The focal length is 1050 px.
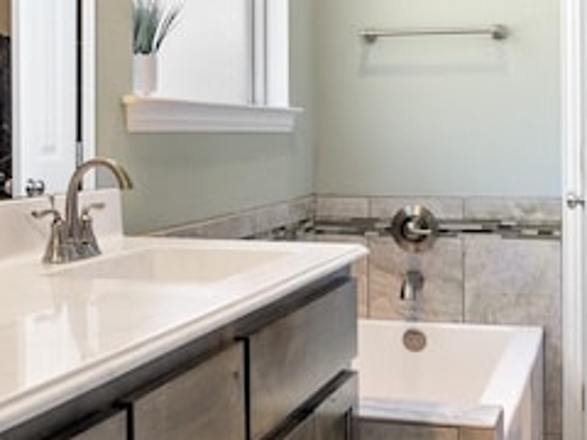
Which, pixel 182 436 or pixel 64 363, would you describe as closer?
pixel 64 363

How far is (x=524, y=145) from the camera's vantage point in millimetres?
3559

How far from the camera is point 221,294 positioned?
4.77ft

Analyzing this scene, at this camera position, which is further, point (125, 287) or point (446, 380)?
point (446, 380)

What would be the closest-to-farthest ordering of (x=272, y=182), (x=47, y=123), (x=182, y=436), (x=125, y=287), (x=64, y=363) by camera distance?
(x=64, y=363), (x=182, y=436), (x=125, y=287), (x=47, y=123), (x=272, y=182)

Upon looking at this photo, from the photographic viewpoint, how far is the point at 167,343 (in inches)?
46.6

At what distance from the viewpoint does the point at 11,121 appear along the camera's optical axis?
6.12ft

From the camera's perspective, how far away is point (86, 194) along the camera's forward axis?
2159mm

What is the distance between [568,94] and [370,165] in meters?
0.73

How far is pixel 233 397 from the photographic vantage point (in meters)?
1.44

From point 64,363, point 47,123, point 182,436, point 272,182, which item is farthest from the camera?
point 272,182

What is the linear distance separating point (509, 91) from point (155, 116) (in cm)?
158

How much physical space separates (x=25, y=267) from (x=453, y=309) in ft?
6.96

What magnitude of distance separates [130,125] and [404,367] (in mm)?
1621

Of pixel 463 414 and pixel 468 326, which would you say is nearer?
pixel 463 414

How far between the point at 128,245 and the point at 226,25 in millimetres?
1262

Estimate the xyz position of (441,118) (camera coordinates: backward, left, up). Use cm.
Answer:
(-364, -52, 36)

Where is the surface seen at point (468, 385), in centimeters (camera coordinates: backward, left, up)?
(-350, -57, -53)

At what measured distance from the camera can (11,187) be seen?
1882 millimetres

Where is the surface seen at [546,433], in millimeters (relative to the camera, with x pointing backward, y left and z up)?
(-3602, -847, -708)

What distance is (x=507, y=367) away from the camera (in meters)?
2.98

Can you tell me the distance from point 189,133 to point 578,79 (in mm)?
1456

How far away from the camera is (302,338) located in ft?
5.62
